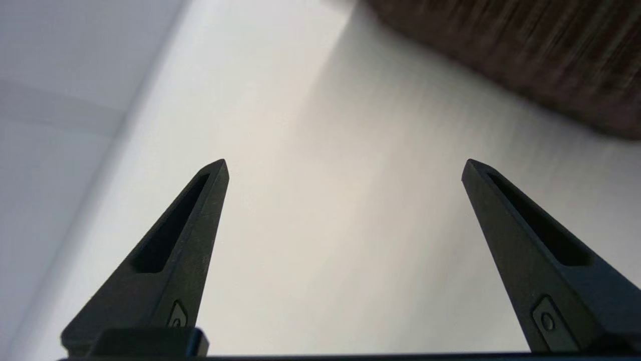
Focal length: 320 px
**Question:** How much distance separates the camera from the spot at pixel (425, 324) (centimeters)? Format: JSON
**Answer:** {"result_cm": 29.4}

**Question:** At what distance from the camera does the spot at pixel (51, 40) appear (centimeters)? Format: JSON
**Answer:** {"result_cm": 29.2}

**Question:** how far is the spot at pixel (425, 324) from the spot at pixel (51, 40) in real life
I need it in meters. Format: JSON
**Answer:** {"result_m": 0.429}

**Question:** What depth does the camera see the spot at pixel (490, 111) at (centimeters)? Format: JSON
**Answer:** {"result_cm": 28.4}

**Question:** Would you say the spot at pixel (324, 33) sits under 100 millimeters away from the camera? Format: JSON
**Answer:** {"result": false}

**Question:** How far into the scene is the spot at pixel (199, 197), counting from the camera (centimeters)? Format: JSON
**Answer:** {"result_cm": 9.9}

